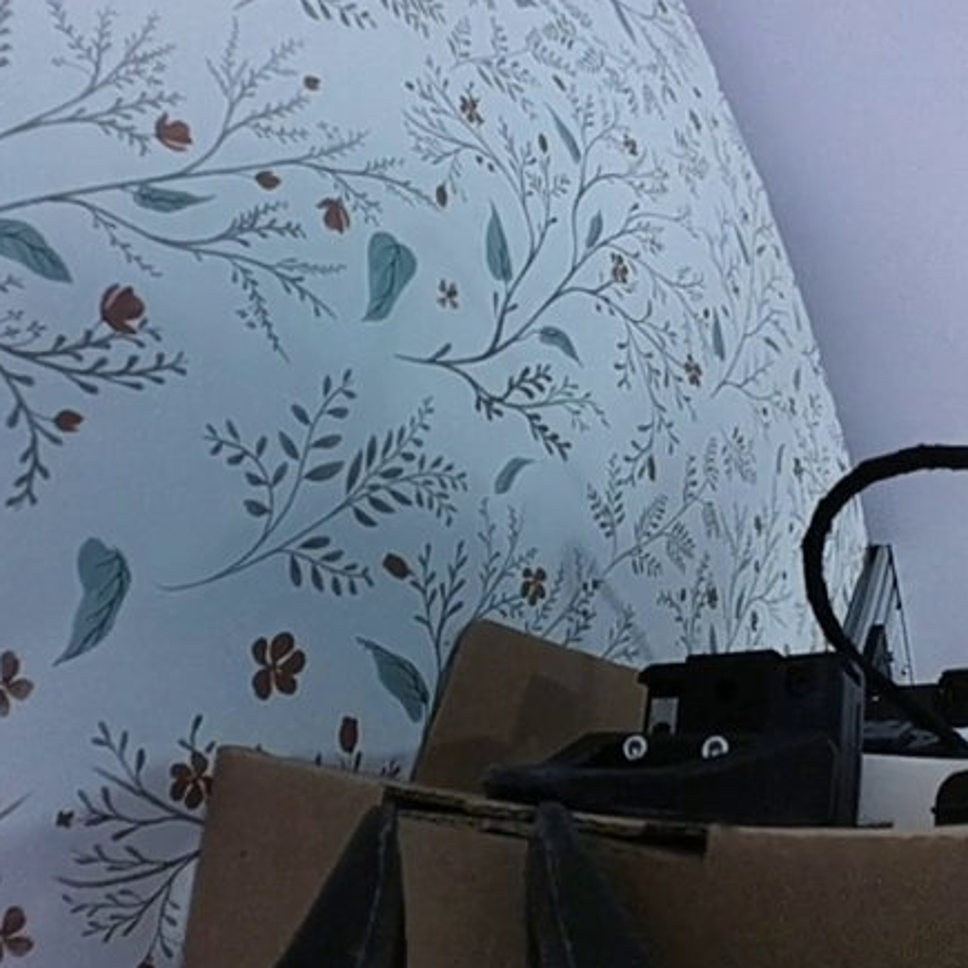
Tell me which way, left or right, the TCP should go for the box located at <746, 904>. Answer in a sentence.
Relative to my fingers, the box located at <746, 904> is on my right.
